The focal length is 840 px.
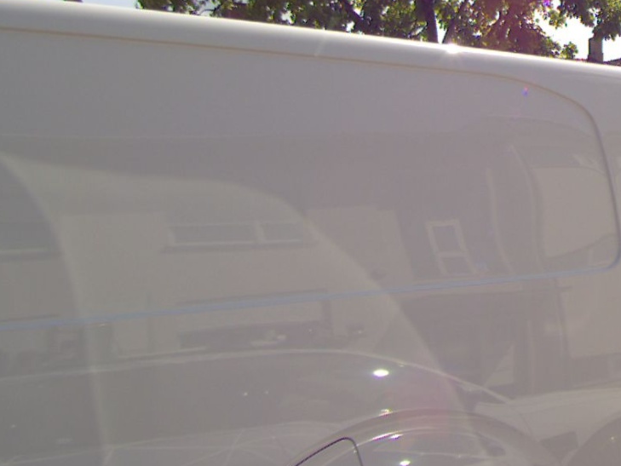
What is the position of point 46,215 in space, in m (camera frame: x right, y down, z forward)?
(-0.48, -0.04, 1.73)

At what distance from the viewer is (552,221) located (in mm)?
2032

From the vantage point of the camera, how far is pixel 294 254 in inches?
71.7

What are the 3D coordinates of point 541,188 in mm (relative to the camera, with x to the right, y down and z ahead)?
(581, -107, 2067)

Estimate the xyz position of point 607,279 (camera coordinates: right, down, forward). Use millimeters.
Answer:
(751, 119, 2051)

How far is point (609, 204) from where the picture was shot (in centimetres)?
210

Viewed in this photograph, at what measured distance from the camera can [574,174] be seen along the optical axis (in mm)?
2093

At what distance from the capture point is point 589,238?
206cm

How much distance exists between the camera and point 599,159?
6.99ft

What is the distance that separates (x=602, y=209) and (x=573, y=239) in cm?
13

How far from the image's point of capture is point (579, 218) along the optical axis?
2.05m

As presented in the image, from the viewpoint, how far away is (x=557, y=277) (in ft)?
6.56

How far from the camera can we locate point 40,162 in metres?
1.73
